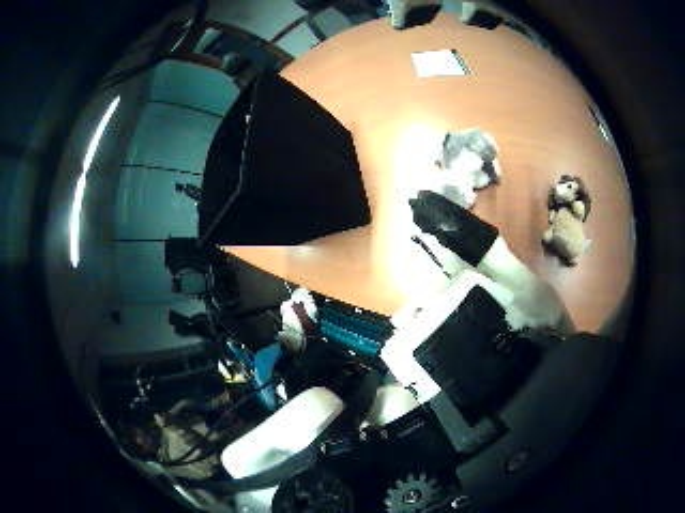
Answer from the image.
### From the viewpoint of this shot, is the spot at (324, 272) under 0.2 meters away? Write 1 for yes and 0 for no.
0

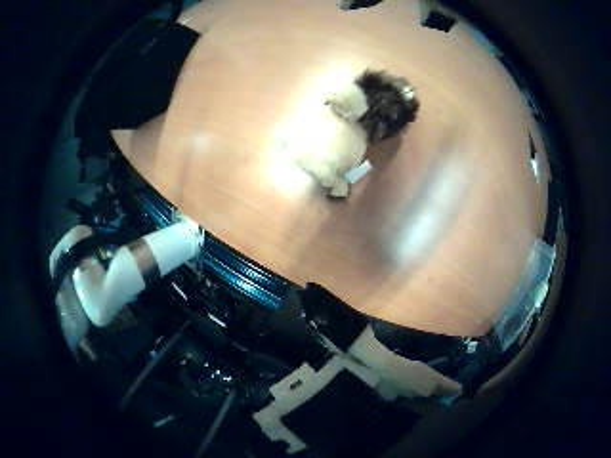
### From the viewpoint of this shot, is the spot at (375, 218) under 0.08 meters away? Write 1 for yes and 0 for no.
0

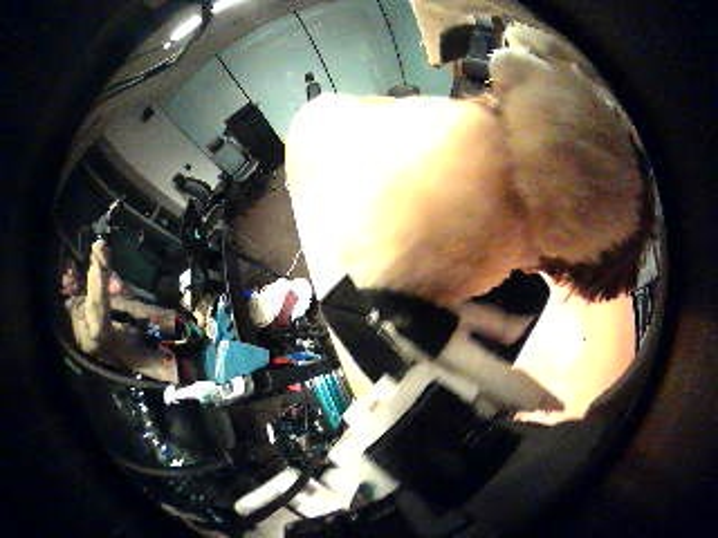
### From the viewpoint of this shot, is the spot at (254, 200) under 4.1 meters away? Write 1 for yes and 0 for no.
1

